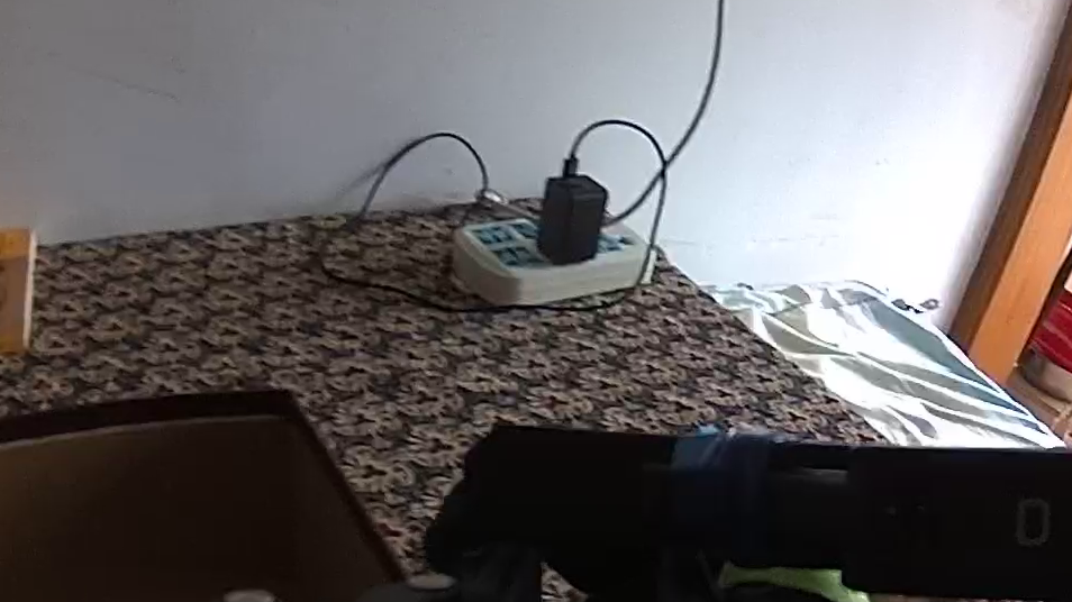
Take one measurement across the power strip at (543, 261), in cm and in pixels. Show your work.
Actual size ~ 16.6 cm
Edge pixels: (452, 261), (645, 261)
Size in pixels = 645 - 452 = 193 px
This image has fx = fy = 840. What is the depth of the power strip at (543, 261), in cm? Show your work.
Depth = focal length * actual size / size in pixels = 840 * 16.6 / 193 = 72.2 cm
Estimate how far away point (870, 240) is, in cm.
129.8
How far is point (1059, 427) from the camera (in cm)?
200.7
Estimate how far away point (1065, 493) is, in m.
0.09
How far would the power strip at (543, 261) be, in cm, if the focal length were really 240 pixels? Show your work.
Depth = focal length * actual size / size in pixels = 240 * 16.6 / 193 = 20.6 cm
